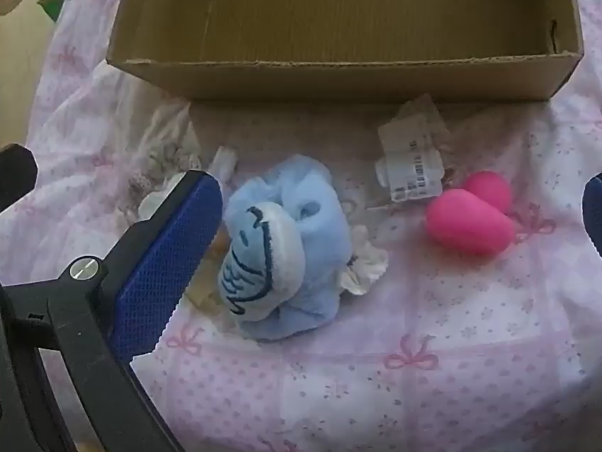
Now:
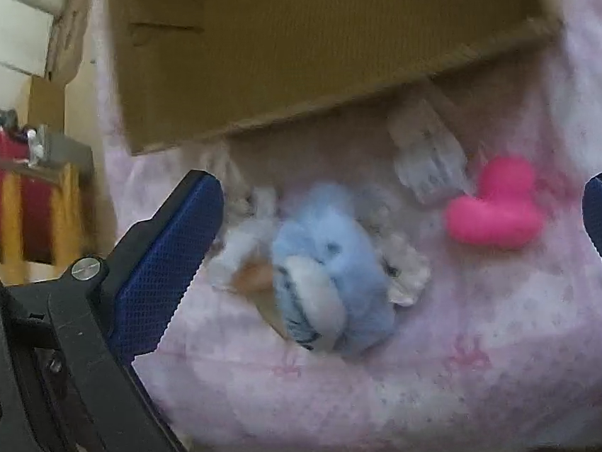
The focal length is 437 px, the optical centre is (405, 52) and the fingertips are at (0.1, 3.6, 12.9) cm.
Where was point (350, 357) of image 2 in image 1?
[270, 341]
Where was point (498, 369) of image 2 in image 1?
[445, 371]
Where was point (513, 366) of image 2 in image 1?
[462, 370]
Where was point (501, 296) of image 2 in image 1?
[456, 303]
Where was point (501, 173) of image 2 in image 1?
[483, 185]
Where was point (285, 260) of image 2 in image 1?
[260, 203]
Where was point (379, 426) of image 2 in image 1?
[290, 423]
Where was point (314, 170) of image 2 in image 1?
[282, 152]
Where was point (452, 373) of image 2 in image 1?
[393, 370]
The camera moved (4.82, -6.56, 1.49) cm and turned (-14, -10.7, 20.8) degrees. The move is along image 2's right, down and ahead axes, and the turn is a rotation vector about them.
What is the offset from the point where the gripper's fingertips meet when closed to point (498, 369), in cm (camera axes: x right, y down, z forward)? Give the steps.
Same point in image 1: (445, 371)
Lens distortion: too large to triangulate
Depth by eye ≈ 16.1 cm
Right of the camera ≈ 4.3 cm
Down from the camera ≈ 14.8 cm
From the fingertips = (right, down, depth) - fingertips = (4.3, 14.8, 16.1) - (0.1, 3.6, 12.9) = (4.2, 11.2, 3.2) cm
If I closed now, would that point be between the fingertips? no
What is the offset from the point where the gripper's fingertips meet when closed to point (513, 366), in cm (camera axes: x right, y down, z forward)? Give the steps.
Same point in image 1: (462, 370)
Lens distortion: too large to triangulate
Depth by eye ≈ 15.9 cm
Right of the camera ≈ 5.0 cm
Down from the camera ≈ 14.5 cm
From the fingertips = (right, down, depth) - fingertips = (5.0, 14.5, 15.9) - (0.1, 3.6, 12.9) = (4.9, 10.9, 3.0) cm
If I closed now, would that point be between the fingertips? no
